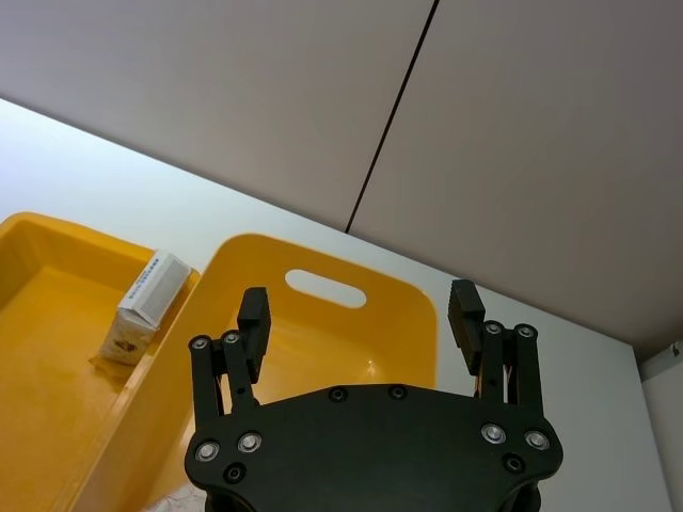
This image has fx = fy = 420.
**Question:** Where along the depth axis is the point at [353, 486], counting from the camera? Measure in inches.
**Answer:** 3.9 in.

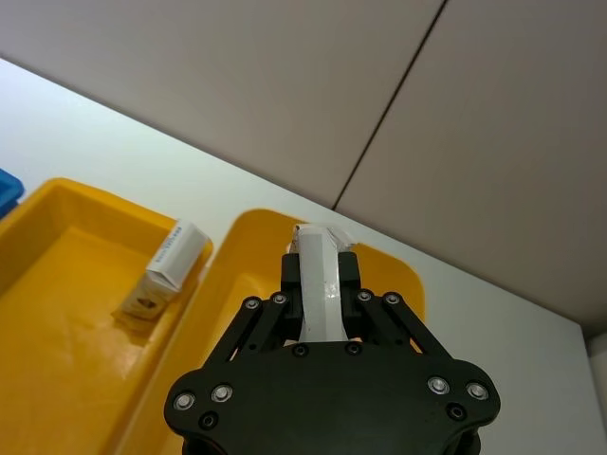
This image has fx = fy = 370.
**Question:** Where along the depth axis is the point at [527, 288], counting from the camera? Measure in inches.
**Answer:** 19.9 in.

